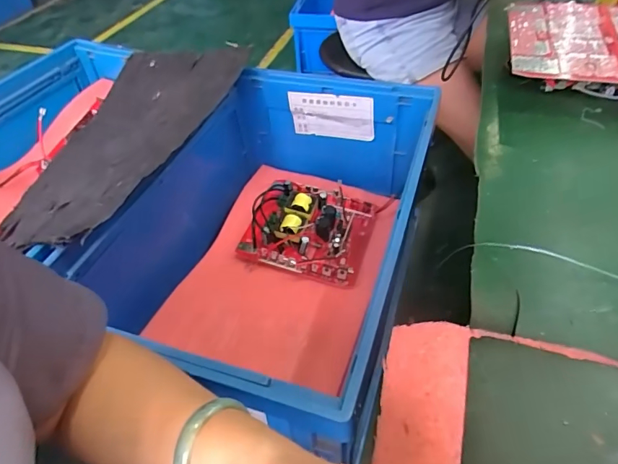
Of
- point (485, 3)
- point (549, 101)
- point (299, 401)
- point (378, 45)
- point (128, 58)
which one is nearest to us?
point (299, 401)

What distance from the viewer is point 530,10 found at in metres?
0.526

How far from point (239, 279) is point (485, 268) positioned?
432 millimetres

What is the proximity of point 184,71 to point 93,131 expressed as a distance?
7.23 inches

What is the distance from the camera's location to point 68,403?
0.280 meters

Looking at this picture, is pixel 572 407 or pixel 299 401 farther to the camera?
pixel 299 401

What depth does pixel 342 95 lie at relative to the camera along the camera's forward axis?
0.717 m

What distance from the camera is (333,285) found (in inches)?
26.51

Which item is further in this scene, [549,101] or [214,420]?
[549,101]

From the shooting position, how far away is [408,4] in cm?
100.8

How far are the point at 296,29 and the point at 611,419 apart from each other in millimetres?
1455

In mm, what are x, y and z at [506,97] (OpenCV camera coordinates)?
(215, -147, 479)

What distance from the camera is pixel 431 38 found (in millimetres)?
1015

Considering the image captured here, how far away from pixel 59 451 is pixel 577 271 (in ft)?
1.207

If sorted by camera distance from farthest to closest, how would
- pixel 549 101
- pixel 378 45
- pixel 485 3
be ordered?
1. pixel 378 45
2. pixel 485 3
3. pixel 549 101

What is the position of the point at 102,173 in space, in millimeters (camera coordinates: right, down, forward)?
(-280, -79, 596)

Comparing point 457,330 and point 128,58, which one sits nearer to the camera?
point 457,330

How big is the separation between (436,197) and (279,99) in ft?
3.078

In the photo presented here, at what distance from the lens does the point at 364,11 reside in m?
1.036

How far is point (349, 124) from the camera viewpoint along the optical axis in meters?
0.761

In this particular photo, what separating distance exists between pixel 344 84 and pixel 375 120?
0.261 feet

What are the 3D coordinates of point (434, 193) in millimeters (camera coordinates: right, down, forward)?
(445, -137, 1553)

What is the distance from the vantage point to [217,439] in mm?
239
